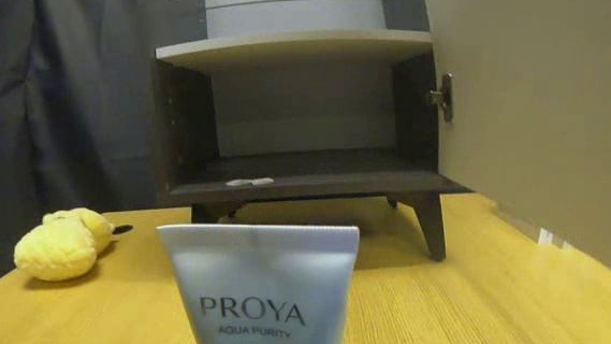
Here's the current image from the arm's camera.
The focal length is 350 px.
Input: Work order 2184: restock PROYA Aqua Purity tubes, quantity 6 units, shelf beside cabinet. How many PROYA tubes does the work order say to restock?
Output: 6 units
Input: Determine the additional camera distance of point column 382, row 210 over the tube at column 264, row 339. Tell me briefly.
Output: About 64.8 centimeters further away.
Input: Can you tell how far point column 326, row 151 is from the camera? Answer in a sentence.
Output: It's 64.0 centimeters away.
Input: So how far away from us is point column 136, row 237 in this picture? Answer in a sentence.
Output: Its depth is about 63.6 centimeters.
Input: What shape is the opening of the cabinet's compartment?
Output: Roughly rectangular
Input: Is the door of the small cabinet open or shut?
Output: Wide open
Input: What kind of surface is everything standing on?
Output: Things are standing on a light, yellowish wood-grain surface.
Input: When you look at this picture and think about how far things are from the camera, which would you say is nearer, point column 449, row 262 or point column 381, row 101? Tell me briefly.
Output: Point column 449, row 262, it seems.
